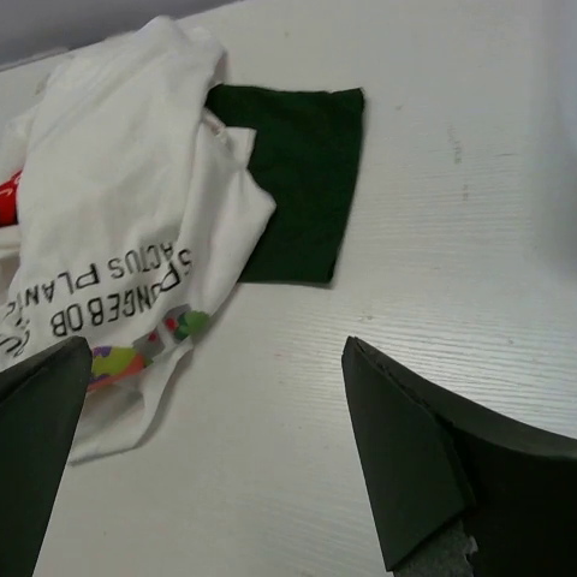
Query: If you covered the half of the photo that doesn't show the white cloth @ [143, 210], which half would stay visible, left or right?
A) right
B) left
Result: B
Query: Does the white cloth @ [143, 210] fall inside the right half of the frame?
A) yes
B) no
Result: B
